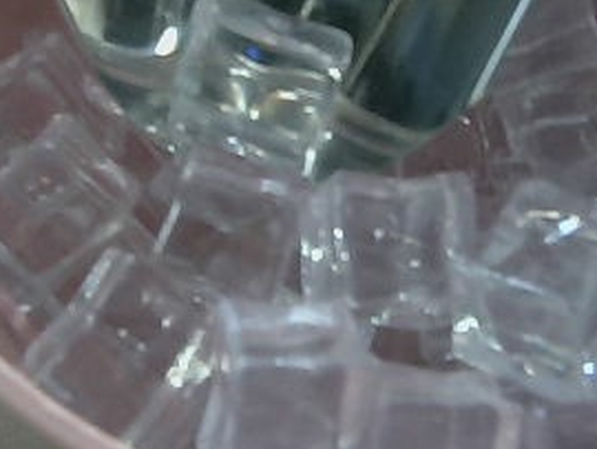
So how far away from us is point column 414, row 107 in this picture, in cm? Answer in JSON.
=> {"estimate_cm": 18.3}
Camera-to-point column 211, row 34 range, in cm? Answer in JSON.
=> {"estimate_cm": 18.0}
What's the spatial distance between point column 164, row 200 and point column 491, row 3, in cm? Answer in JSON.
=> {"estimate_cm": 6.8}
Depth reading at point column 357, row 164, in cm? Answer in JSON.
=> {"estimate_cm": 18.4}
